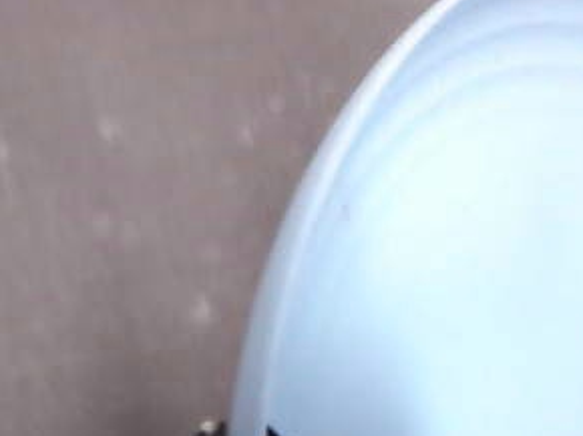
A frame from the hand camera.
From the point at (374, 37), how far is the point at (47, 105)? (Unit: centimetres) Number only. 22.4
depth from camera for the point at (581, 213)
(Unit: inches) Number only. 7.6
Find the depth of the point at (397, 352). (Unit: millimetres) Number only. 162
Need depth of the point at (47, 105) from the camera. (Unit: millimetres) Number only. 584
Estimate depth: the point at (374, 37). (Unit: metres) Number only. 0.633
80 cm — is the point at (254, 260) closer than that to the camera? yes
